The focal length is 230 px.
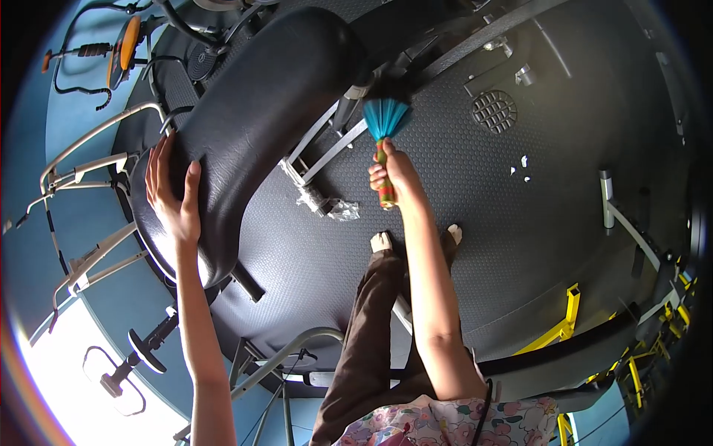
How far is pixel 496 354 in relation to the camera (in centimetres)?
116.0

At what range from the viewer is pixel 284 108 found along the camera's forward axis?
16.3 cm

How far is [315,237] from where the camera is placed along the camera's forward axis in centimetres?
102.0

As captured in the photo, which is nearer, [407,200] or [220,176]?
[220,176]

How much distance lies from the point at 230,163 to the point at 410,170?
22.4cm

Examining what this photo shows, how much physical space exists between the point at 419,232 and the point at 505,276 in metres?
0.922

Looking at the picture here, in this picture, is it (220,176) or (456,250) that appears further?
(456,250)

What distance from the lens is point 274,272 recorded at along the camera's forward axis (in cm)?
116.0

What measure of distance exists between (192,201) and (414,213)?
10.61 inches

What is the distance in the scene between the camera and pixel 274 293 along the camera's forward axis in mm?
1223

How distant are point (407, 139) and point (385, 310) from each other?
1.966ft

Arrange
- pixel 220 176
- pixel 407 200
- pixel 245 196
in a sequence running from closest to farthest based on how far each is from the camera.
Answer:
pixel 220 176
pixel 245 196
pixel 407 200

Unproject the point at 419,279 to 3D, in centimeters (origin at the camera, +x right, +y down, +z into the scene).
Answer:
(8.9, 8.6, 29.9)

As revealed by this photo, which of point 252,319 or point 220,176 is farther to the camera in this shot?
point 252,319

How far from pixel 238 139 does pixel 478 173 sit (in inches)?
33.65

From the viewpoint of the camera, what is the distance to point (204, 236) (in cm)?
24.1

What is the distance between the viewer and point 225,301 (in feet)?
4.547

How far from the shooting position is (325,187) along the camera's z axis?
93.3 centimetres

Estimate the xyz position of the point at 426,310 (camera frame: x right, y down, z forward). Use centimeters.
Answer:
(9.8, 12.8, 28.6)

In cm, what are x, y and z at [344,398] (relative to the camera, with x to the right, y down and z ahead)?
(-2.4, 40.9, 39.5)

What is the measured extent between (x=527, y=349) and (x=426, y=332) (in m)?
0.861

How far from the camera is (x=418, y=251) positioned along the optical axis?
29.8 cm

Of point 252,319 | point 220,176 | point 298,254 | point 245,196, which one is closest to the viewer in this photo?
point 220,176
